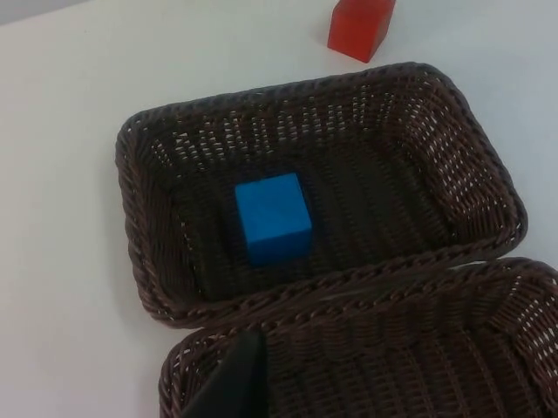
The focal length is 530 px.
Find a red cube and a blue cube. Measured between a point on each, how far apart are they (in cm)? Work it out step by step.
Red cube: pixel (359, 26), depth ~ 53.6 cm
Blue cube: pixel (272, 219), depth ~ 39.5 cm
Gap across the image ~ 21.0 cm
Depth gap = 53.6 - 39.5 = 14.1 cm
Total distance = sqrt(gap across the image**2 + depth gap**2) = sqrt(21.0**2 + 14.1**2) = 25.3 cm
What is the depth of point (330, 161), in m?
0.49
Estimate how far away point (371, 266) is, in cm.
38.1
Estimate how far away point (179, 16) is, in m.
0.59
